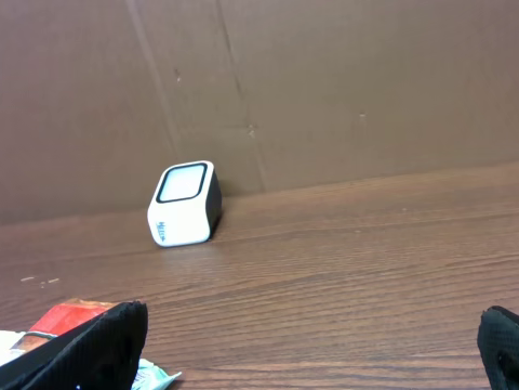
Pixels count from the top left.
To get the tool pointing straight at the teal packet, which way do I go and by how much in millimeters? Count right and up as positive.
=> -141, -200
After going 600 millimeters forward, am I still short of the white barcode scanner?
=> no
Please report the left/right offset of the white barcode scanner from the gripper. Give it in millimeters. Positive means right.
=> -187
